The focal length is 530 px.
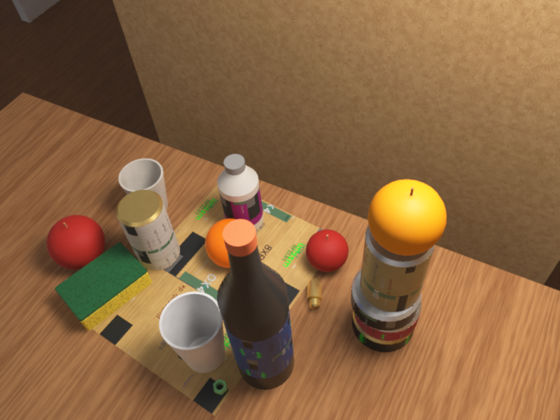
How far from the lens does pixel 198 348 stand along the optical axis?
629 millimetres

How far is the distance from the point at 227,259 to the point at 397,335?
25.9 cm

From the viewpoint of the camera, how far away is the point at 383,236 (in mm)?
522

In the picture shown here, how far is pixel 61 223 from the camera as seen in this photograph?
0.789 m

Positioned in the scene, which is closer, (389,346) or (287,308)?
(287,308)

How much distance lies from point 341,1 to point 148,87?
67.7 cm

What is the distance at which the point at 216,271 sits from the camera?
810 mm

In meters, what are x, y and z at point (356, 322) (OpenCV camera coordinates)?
(0.102, 0.150, 0.710)

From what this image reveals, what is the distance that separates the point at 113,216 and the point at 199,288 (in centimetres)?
21.4

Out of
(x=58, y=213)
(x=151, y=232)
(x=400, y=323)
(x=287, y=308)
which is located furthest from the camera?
(x=58, y=213)

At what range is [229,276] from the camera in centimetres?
53.3

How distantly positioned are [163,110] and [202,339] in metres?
0.909

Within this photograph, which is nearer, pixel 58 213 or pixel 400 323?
pixel 400 323

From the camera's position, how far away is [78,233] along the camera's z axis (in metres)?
0.780

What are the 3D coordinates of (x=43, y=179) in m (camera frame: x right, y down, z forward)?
(-0.423, -0.054, 0.951)

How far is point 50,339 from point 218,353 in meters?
0.259

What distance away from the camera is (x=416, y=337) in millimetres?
727

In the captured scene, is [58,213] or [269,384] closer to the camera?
[269,384]

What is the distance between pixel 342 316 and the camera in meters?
0.752

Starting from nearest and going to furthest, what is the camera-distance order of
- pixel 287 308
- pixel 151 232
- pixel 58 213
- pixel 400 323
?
pixel 287 308 → pixel 400 323 → pixel 151 232 → pixel 58 213

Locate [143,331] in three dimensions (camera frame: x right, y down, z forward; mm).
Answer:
(-194, 173, 756)

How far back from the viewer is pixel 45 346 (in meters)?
0.752

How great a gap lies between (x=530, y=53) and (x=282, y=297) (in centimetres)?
61.2
